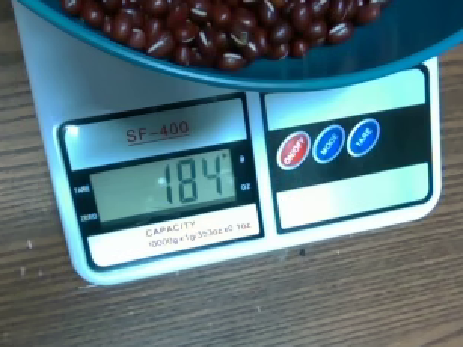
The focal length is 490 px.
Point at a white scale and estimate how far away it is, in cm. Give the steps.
Position in the image: (211, 175)
Endpoints: (45, 147), (437, 66)
Span in the image = √((437 - 45)² + (147 - 66)²) = 400 px
Real span ≈ 15.2 cm
Depth = focal length · real span / span in the image = 490 · 15.2 / 400 = 18.6 cm
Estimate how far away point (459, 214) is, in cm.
22.4
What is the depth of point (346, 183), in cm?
19.5
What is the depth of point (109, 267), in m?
0.186
